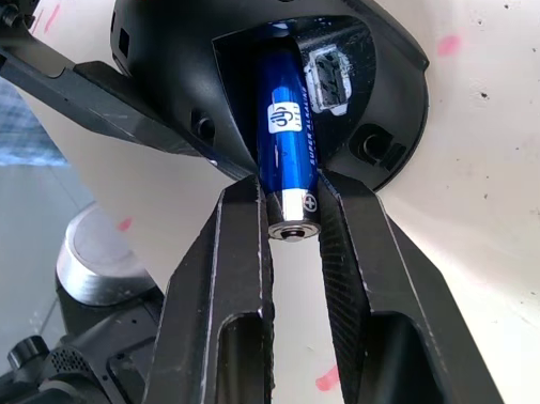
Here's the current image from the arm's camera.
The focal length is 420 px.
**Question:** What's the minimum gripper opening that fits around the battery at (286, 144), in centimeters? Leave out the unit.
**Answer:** 1.4

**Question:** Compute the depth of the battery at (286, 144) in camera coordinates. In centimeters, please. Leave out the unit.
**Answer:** 10.1

